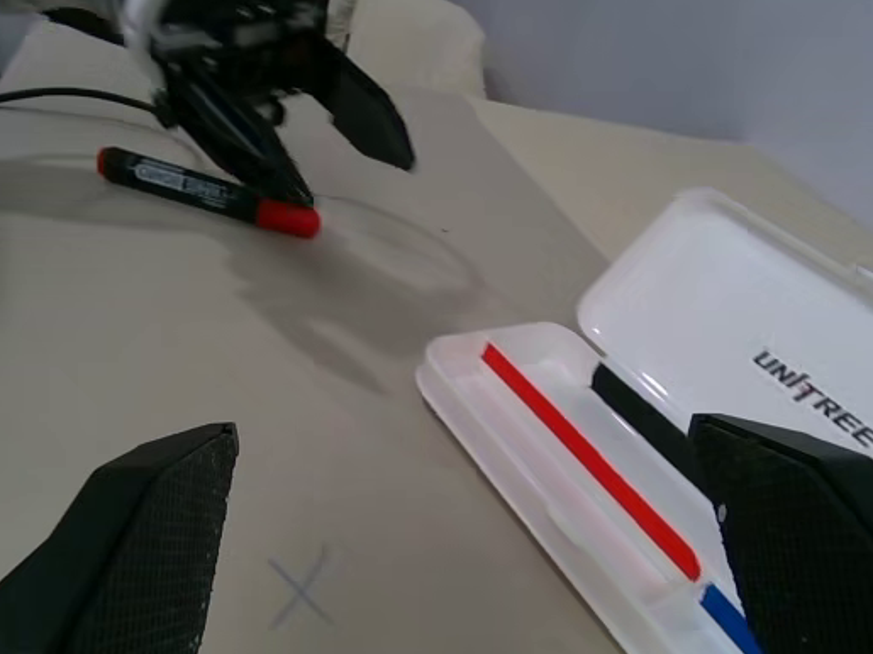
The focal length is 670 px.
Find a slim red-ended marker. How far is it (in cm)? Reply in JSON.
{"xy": [122, 166], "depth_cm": 37.5}
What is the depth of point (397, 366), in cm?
31.6
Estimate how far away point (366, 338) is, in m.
0.330
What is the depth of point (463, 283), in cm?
39.8
